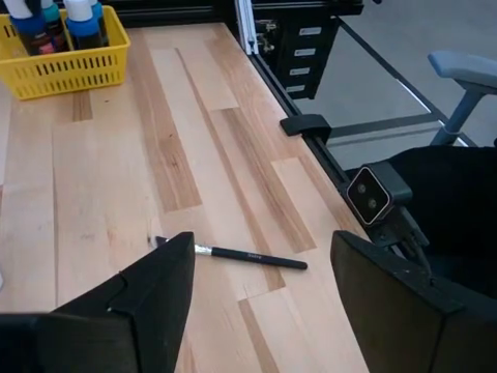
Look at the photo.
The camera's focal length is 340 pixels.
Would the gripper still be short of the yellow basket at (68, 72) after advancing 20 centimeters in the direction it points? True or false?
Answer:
True.
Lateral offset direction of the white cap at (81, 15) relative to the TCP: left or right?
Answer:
My answer: left.
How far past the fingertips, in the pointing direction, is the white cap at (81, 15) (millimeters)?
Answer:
315 millimeters.
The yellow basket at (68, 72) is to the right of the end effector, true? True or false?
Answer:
False.
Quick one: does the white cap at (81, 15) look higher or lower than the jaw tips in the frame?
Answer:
The white cap at (81, 15) is higher in the frame.
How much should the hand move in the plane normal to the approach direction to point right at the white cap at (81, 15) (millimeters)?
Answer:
To center the white cap at (81, 15) on the tool axis, the gripper moves 185 millimeters to the left and 112 millimeters up.
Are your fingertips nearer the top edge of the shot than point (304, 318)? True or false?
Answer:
True.
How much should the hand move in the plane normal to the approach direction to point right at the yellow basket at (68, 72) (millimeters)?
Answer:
The gripper should go 209 millimeters to the left and 52 millimeters up.
